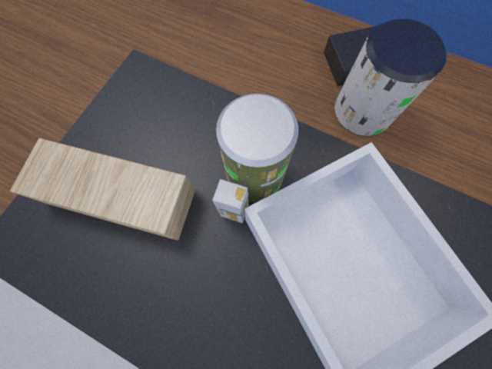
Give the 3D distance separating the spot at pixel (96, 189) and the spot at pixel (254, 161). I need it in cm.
Approx. 17.2 cm
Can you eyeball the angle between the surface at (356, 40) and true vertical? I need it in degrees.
Approx. 90°
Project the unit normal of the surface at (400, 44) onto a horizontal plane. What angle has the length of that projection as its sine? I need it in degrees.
Approx. 0°
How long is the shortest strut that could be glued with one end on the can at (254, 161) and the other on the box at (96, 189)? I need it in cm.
Approx. 4.0 cm
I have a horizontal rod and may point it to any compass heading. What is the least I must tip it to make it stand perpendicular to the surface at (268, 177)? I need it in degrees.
Approx. 0°
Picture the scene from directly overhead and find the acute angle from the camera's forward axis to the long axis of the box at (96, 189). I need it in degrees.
Approx. 72°
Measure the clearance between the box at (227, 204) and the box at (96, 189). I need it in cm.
Approx. 3.9 cm
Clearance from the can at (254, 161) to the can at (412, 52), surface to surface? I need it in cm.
Approx. 9.7 cm
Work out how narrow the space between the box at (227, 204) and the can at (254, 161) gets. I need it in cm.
Approx. 0.4 cm
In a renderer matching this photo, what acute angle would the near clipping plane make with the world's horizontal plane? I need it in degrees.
Approx. 18°
